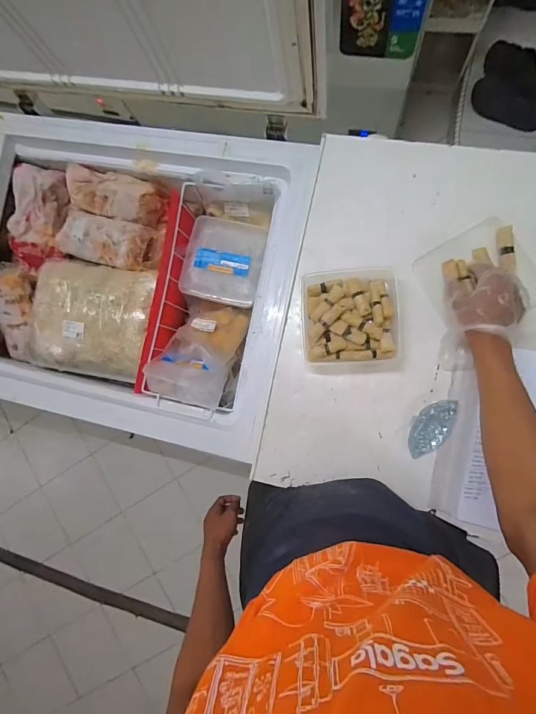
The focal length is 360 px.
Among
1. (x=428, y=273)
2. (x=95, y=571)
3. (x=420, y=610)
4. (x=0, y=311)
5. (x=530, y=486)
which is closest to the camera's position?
(x=420, y=610)

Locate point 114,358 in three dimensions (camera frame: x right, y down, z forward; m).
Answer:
(-0.375, 0.005, 0.882)

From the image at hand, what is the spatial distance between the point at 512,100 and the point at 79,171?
4.939 ft

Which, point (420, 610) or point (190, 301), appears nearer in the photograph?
point (420, 610)

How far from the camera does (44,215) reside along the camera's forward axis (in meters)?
0.937

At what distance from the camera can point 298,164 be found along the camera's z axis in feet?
2.507

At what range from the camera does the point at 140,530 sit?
1.736 meters

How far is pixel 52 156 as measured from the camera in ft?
3.107

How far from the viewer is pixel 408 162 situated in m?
0.658

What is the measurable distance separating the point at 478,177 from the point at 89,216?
86.7 cm

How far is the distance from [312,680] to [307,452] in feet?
1.392

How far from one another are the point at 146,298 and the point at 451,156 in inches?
27.51

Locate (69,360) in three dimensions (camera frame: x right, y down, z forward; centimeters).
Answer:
(-50.9, 1.0, 92.6)

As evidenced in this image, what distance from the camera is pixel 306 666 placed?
244mm

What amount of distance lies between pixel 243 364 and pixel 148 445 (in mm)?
1009

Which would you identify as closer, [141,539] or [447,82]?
[447,82]

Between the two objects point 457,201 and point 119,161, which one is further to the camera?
point 119,161

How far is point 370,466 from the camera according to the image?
2.062ft

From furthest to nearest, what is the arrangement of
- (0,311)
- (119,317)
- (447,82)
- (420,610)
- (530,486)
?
(447,82) → (0,311) → (119,317) → (530,486) → (420,610)

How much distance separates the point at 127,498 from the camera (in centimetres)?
173.9

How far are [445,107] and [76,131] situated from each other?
4.547 ft

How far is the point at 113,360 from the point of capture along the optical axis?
0.884 meters

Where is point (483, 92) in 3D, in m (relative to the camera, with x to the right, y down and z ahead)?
(0.802, -0.982, 1.365)
